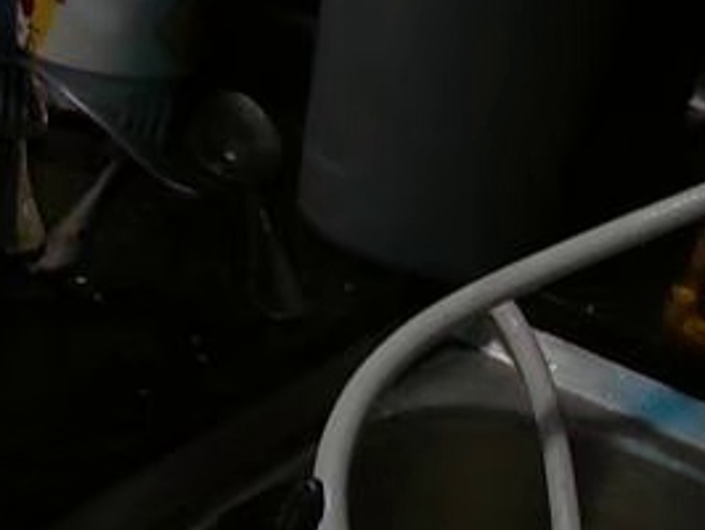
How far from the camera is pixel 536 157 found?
41.6 cm

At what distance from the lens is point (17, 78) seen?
0.51m

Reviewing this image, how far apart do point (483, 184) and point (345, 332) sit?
0.08 m

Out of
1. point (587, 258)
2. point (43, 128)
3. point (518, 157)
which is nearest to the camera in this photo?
point (587, 258)

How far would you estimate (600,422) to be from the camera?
412mm

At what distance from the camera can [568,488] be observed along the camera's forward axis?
38.5cm

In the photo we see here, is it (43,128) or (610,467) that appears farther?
(43,128)

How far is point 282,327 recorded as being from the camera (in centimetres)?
37.3

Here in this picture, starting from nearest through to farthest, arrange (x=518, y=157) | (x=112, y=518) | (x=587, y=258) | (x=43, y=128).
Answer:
(x=112, y=518), (x=587, y=258), (x=518, y=157), (x=43, y=128)

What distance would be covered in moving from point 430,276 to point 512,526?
104mm

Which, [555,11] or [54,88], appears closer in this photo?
[555,11]

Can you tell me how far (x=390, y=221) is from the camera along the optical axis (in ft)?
1.40

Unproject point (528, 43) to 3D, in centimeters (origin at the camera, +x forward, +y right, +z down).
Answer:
(39.1, 6.4, -8.0)

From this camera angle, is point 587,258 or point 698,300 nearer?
point 587,258

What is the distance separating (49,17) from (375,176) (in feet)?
0.58

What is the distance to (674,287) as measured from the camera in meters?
0.44

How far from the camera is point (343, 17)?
16.44 inches

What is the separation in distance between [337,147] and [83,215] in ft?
0.33

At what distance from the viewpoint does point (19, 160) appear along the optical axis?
1.488ft

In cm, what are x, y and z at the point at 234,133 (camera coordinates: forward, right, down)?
(50.7, -5.3, -6.0)

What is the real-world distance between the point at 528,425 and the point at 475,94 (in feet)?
0.42

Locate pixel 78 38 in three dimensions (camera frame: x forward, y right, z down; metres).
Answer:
(0.501, -0.120, -0.100)

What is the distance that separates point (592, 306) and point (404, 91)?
117 mm
